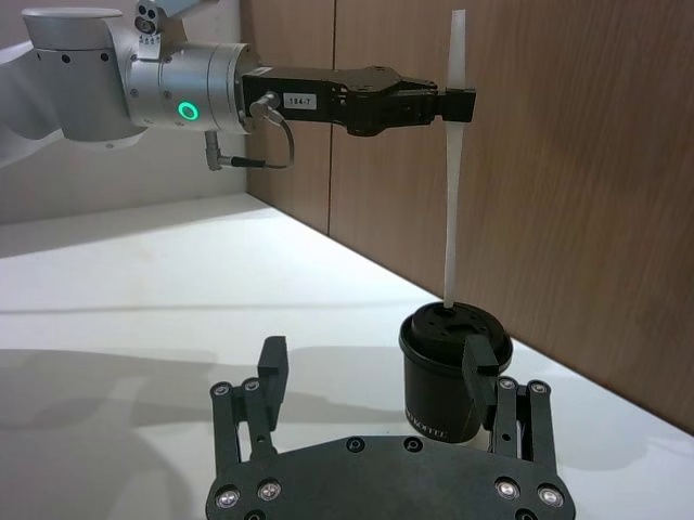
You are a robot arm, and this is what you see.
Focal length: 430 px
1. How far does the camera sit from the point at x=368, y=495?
10.6 cm
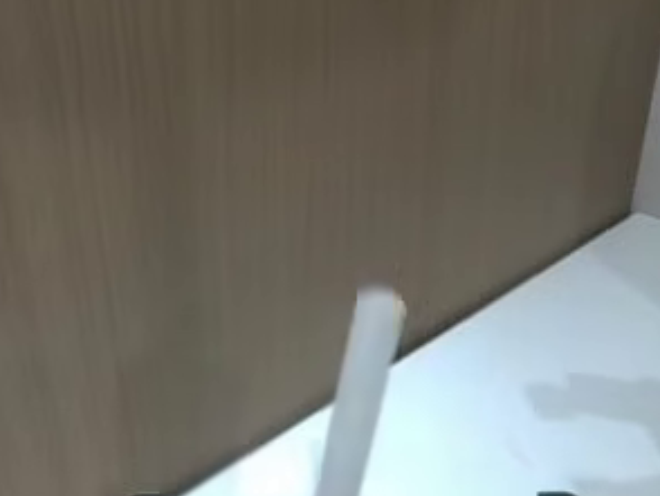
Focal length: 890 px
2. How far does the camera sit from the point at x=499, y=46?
50.9 cm
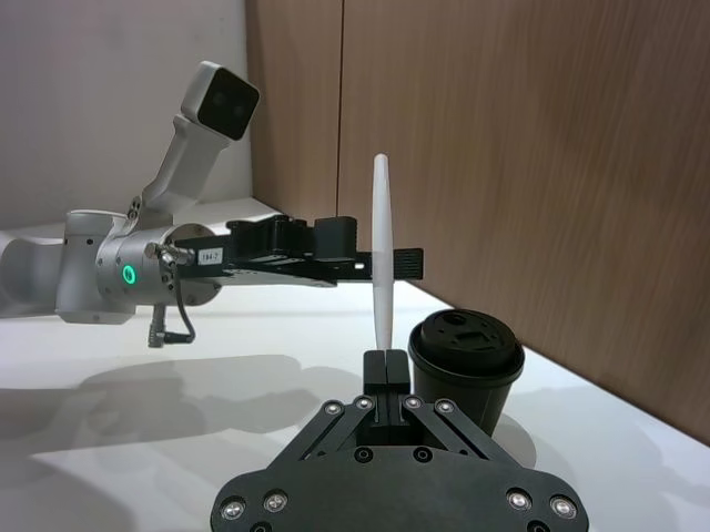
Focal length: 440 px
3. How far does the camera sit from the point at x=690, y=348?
38.4 cm
